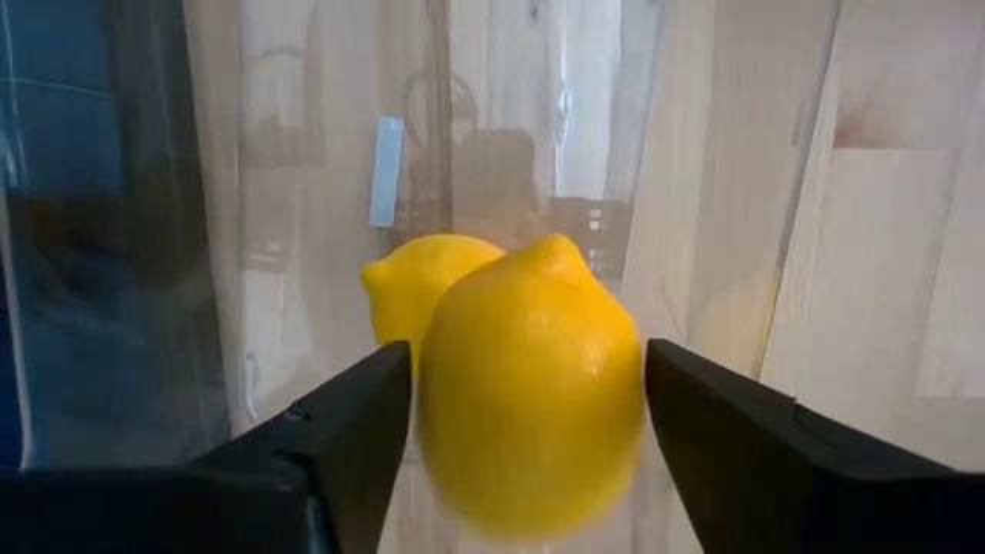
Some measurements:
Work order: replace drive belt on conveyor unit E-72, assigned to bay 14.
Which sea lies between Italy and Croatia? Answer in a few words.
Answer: The Adriatic Sea
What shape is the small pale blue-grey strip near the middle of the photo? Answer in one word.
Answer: Rectangular
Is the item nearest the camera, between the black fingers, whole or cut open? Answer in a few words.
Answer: Whole, not cut
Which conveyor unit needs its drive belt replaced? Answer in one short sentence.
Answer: The drive belt needs replacing on conveyor unit E-72.
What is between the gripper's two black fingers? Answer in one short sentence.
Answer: A yellow lemon is between the fingers.
